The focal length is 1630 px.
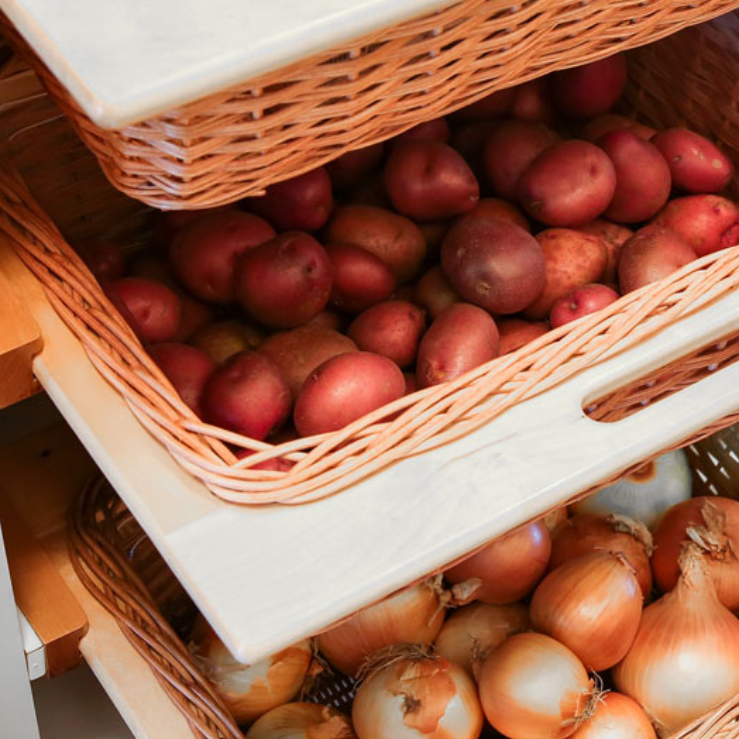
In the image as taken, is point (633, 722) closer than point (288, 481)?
No

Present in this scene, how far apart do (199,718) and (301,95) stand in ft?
1.29

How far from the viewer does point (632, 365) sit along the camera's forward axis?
0.72 metres

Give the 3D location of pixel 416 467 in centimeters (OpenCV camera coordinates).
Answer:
(2, 4, 67)

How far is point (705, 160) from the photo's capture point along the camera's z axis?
3.14 ft

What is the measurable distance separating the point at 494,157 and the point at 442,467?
0.34m

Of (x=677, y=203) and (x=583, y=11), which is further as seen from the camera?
(x=677, y=203)

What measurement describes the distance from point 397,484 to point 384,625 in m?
0.33

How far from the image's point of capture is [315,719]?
0.96m

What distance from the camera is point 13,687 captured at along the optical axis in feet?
2.99

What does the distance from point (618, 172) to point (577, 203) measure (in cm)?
4

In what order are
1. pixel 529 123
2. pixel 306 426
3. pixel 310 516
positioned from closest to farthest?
pixel 310 516
pixel 306 426
pixel 529 123

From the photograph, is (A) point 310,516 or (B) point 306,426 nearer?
(A) point 310,516

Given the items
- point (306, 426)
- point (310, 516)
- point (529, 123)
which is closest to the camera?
point (310, 516)

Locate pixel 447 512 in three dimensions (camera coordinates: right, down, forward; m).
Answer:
(0.03, 0.06, 0.65)

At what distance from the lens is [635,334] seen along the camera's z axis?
73 cm

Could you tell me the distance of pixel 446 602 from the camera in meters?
0.99

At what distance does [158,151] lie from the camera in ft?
2.08

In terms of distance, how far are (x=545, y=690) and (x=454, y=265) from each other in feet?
0.81

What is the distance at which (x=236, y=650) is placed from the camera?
0.60 m

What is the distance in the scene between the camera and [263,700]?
3.20 feet

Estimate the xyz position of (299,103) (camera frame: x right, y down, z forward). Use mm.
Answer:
(-27, -104, 639)

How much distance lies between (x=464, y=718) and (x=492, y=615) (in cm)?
8
